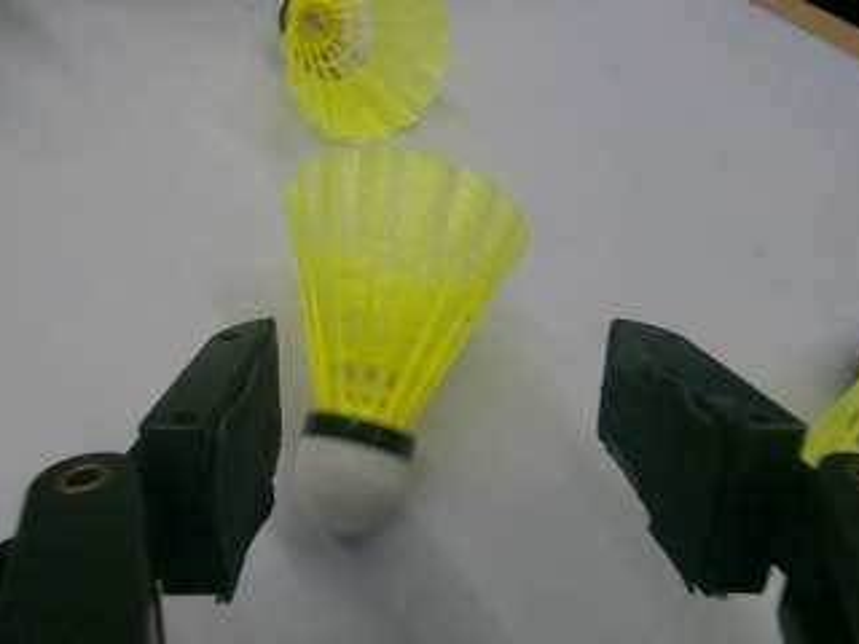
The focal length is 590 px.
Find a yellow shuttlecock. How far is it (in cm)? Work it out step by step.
Location: (363, 46)
Opposite edges: (288, 71), (441, 71)
Apparent span = 441 − 288 = 153 px
Actual span ≈ 5.8 cm
Distance from the camera = focal length × actual span ÷ apparent span = 590 × 5.8 ÷ 153 = 22.4 cm
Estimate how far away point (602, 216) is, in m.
0.208
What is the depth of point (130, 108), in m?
0.218
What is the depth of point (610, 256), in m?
0.198
